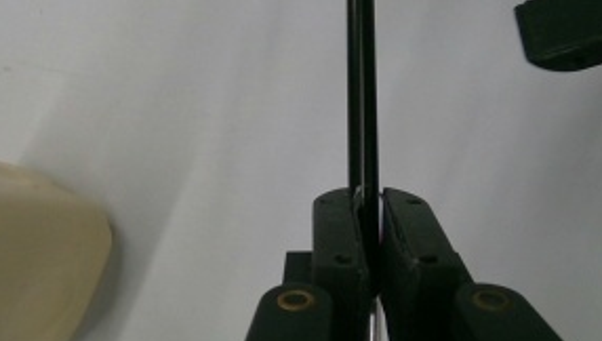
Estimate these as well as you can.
**Question:** Identify the one closer to the camera: the point at (422, 179) or the black stick @ (360, 76).
**Answer:** The black stick @ (360, 76) is closest.

**Question:** What is the direct line distance between the point at (299, 247) and the black stick @ (360, 76)?
**Answer:** Approximately 5.1 inches.

**Question:** Work out how far the point at (179, 11) is from the point at (257, 285).
**Answer:** Looks like 5.7 inches.

**Question:** From the camera, how far is the point at (152, 249)?
**Answer:** It's 9.0 inches away.

**Question:** What depth does the camera see the point at (257, 285) at?
**Answer:** Maybe 8.4 inches.

**Question:** Work out how far the point at (133, 158) is from the point at (152, 249).
**Answer:** Close to 1.9 inches.

**Question:** Depth reading at the point at (299, 247)?
**Answer:** The depth is 8.3 inches.

